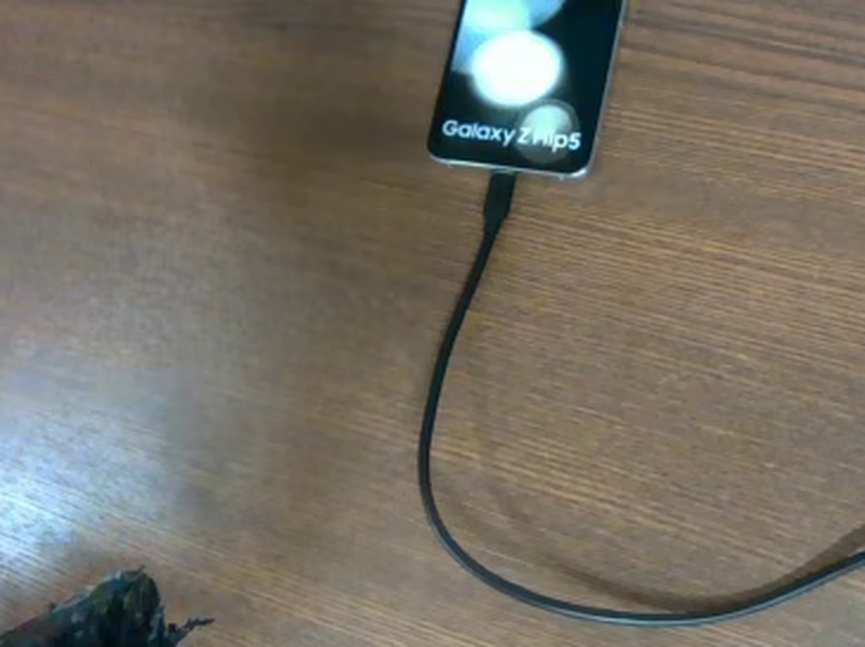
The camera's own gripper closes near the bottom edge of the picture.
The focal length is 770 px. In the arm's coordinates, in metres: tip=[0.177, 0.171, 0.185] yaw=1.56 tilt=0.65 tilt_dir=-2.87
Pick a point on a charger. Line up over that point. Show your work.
Charger: pixel (427, 449)
Where the gripper would land: (650, 534)
Offset right in the picture ≈ -0.086 m
Offset up in the picture ≈ 0.031 m
Picture right, in the arm's axes = (cos(yaw), sin(yaw)) = (cos(1.56), sin(1.56)) = (0.011, 1.000)
Picture up, in the arm's axes = (-sin(yaw), cos(yaw)) = (-1.000, 0.011)
Move = offset right * picture right + offset up * picture up = -0.086 * (0.011, 1.000) + 0.031 * (-1.000, 0.011) = (-0.032, -0.086) m
Target = tip + move = (0.177, 0.171) + (-0.032, -0.086) = (0.145, 0.085) m
Length of the move = sqrt((-0.032)^2 + (-0.086)^2) = 0.092 m
Lined up to begin with (within 0.02 m)? 0.092 >= 0.02, so no
